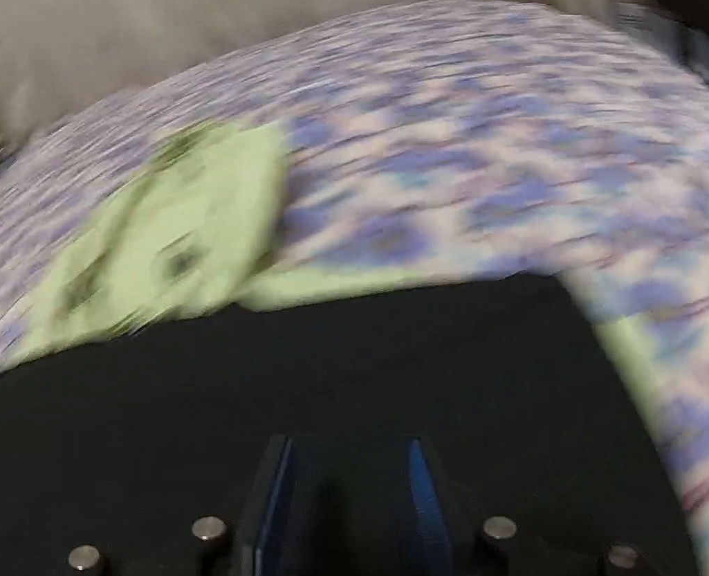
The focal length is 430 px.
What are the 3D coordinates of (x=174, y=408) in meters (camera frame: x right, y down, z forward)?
(-0.095, 0.062, 0.202)

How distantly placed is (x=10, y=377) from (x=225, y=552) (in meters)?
0.311

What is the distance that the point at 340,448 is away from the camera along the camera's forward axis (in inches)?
6.65

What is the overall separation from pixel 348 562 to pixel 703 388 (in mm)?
198

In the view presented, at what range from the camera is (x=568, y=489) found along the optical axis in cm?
13.7

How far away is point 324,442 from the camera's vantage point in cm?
17.2

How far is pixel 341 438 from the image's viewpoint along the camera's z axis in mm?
172

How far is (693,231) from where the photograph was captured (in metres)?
0.236

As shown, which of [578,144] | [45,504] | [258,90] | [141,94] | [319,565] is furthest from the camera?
[141,94]

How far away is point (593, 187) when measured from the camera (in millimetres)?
290

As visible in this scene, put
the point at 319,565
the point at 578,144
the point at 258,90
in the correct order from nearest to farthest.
the point at 319,565, the point at 578,144, the point at 258,90

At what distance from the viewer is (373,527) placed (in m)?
0.143

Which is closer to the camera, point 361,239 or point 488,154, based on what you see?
point 361,239

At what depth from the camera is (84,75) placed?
1003mm

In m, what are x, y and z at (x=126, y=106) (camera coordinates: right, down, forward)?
(-0.534, -0.446, 0.837)

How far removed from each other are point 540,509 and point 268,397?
13.1cm

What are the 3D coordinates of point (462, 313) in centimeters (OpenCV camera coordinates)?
(5.4, 1.2, 20.6)

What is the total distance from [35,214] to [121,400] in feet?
1.678

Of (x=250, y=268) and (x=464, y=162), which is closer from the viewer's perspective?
(x=250, y=268)

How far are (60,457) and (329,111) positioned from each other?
432mm

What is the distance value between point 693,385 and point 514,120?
0.301 m

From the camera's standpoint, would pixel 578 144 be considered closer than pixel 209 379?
No

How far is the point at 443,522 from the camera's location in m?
0.077
